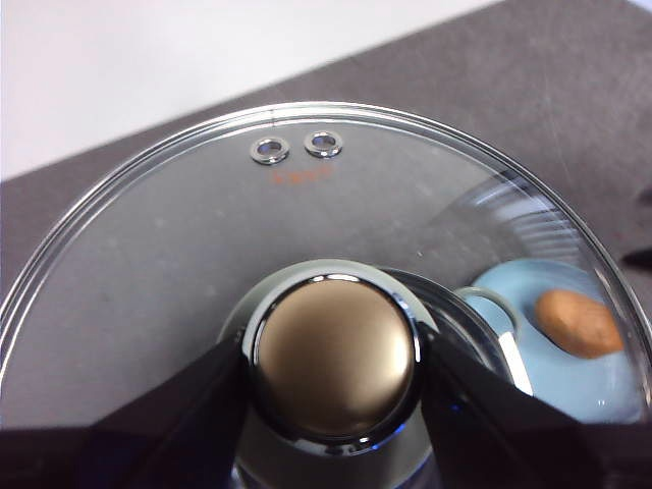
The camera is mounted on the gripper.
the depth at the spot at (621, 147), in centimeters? 67.8 centimeters.
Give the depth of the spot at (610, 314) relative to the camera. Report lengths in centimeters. 18.1 centimeters.
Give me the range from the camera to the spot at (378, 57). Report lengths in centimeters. 83.7 centimeters.
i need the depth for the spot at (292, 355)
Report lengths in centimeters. 10.6 centimeters.
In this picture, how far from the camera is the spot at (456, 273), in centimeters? 55.9 centimeters.
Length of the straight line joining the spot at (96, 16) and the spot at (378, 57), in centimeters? 45.9 centimeters.
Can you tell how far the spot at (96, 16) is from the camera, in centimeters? 58.4 centimeters.
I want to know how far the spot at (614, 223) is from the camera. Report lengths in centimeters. 60.1 centimeters.
